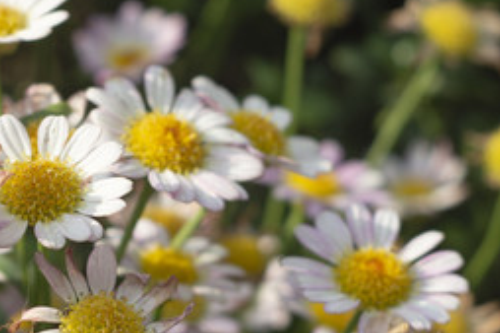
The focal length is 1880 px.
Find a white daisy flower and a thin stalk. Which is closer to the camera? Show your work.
White daisy flower: at (376, 268), depth ≈ 32.4 cm
Thin stalk: at (404, 109), depth ≈ 43.4 cm
Depths: 32.4 < 43.4
Closer: white daisy flower
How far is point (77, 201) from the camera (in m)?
0.296
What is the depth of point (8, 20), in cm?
33.1
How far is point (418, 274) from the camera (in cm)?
32.8
